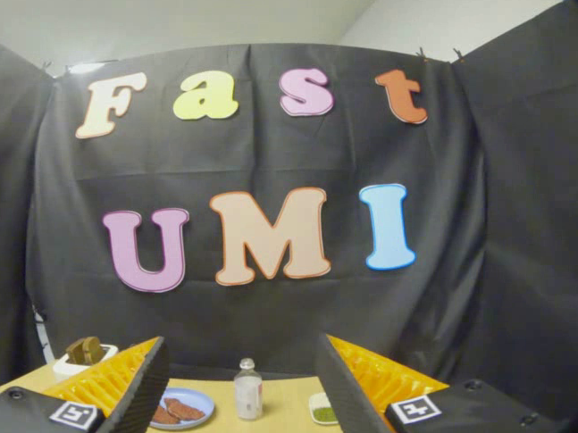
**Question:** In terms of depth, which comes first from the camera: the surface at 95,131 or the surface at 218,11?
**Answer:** The surface at 95,131

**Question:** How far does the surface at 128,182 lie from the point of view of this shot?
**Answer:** Approximately 84.2 cm

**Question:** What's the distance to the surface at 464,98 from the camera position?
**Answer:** Approximately 95.6 cm

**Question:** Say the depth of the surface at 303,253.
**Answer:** Approximately 86.5 cm

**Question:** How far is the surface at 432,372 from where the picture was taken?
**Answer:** Approximately 83.2 cm

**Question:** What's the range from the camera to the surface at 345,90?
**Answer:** Approximately 96.2 cm

